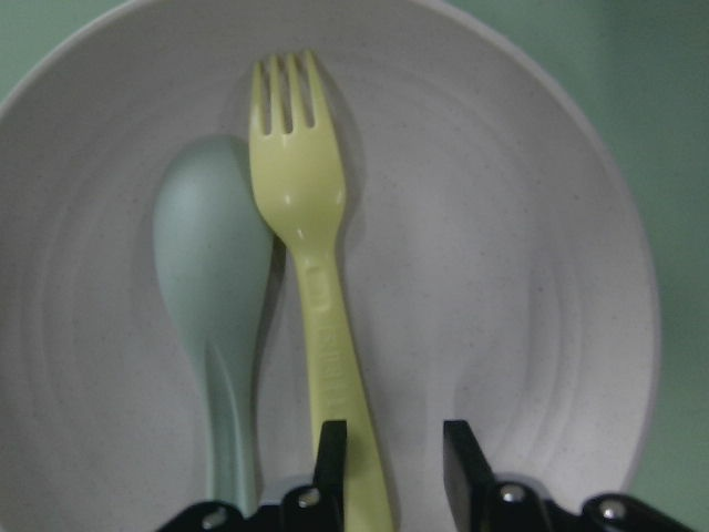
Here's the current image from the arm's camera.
[INFO] the yellow fork at (311, 255) distance from lens: 15.0 centimetres
[INFO] the surface at (487, 184) to the surface at (548, 130) dist: 2.3 centimetres
[INFO] depth to the surface at (221, 37): 13.8 centimetres
[INFO] direct distance the yellow fork at (311, 255)–the pale grey-green spoon at (216, 288): 2.8 centimetres
